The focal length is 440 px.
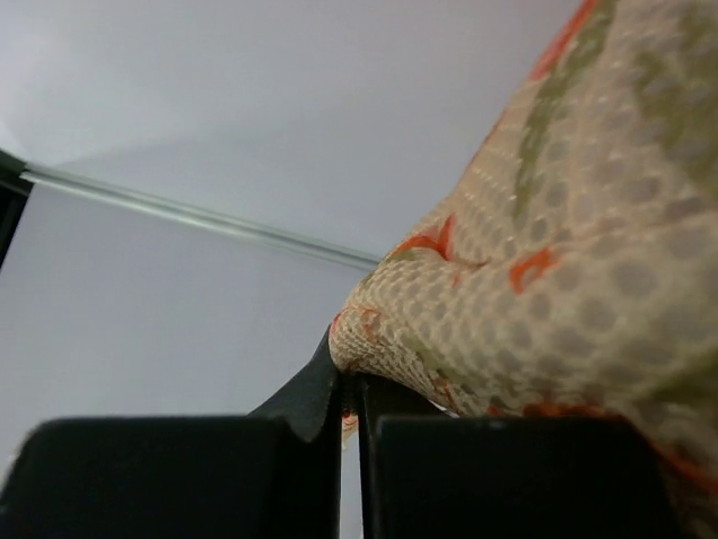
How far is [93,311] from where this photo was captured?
853mm

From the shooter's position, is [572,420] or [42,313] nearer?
[572,420]

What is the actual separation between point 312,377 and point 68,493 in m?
0.07

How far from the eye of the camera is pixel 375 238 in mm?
692

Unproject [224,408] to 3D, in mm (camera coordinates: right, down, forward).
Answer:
(-255, 262, 828)

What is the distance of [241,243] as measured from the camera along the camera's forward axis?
871mm

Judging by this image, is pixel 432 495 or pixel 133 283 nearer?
pixel 432 495

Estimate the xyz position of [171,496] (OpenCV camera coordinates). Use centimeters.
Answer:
(-1.3, 1.6, 3.0)

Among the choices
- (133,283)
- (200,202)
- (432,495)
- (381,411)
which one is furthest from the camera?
(133,283)

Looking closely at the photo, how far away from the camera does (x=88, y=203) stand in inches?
34.80

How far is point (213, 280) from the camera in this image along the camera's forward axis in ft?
2.82

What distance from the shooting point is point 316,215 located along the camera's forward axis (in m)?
0.66

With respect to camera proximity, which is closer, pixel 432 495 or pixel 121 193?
pixel 432 495

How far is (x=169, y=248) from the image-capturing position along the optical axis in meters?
0.87

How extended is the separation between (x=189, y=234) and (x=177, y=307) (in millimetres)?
147

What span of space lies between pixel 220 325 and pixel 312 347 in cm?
18.2

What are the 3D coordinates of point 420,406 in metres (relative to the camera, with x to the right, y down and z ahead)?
(0.011, 0.025, 0.081)

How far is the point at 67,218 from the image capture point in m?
0.88

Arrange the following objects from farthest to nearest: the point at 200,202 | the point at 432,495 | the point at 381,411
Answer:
1. the point at 200,202
2. the point at 381,411
3. the point at 432,495

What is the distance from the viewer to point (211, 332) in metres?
0.85

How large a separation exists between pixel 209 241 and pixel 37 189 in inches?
14.68

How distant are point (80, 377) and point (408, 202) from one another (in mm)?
729
